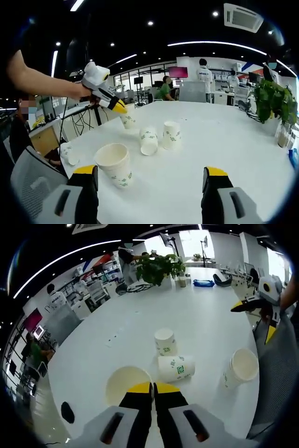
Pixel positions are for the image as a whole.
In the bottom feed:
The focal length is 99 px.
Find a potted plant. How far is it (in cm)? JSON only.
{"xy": [158, 265], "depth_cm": 55.4}
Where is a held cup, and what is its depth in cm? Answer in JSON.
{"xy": [127, 385], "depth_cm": 12.3}
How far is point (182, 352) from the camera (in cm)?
29.9
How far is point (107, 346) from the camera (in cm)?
41.2
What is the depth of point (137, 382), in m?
0.123
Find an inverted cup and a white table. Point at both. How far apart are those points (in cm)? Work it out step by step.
Inverted cup: at (165, 341), depth ≈ 24.6 cm
White table: at (205, 308), depth ≈ 42.8 cm
Gap across the image ≈ 28.1 cm
Depth gap = 42.8 − 24.6 = 18.2 cm
Total distance = √(gap across the image² + depth gap²) = √(28.1² + 18.2²) = 33.5 cm
